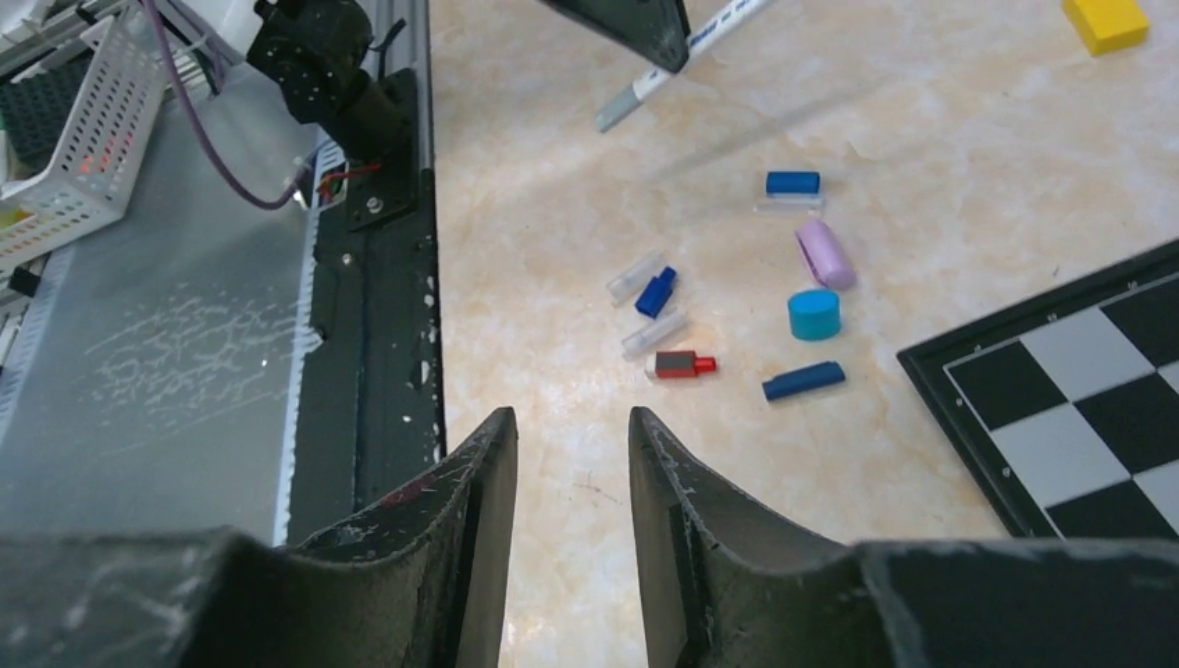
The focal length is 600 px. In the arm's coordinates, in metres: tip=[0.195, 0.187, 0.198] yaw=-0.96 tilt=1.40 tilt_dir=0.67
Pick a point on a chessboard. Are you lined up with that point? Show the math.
Chessboard: at (1046, 382)
Going straight down, the gripper lands at: (703, 554)
Error right in the picture ≈ 0.165 m
Error up in the picture ≈ 0.059 m
Picture right, in the arm's axes = (cos(yaw), sin(yaw)) = (cos(-0.96), sin(-0.96)) = (0.574, -0.819)
Picture up, in the arm's axes = (-sin(yaw), cos(yaw)) = (0.819, 0.574)
Move = error right × picture right + error up × picture up = 0.165 × (0.574, -0.819) + 0.059 × (0.819, 0.574) = (0.143, -0.101) m
New position = tip + move = (0.195, 0.187) + (0.143, -0.101) = (0.338, 0.086) m
Distance to move = √(0.143² + (-0.101)²) = 0.175 m
Lined up (within 0.02 m)? 0.175 ≥ 0.02, so no
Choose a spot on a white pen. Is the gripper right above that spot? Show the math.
White pen: at (709, 35)
Going straight down, the gripper lands at: (703, 554)
Error right in the picture ≈ 0.046 m
Error up in the picture ≈ 0.221 m
Picture right, in the arm's axes = (cos(yaw), sin(yaw)) = (cos(-0.96), sin(-0.96)) = (0.574, -0.819)
Picture up, in the arm's axes = (-sin(yaw), cos(yaw)) = (0.819, 0.574)
Move = error right × picture right + error up × picture up = 0.046 × (0.574, -0.819) + 0.221 × (0.819, 0.574) = (0.207, 0.089) m
New position = tip + move = (0.195, 0.187) + (0.207, 0.089) = (0.402, 0.276) m
Distance to move = √(0.207² + 0.089²) = 0.225 m
Lined up (within 0.02 m)? 0.225 ≥ 0.02, so no
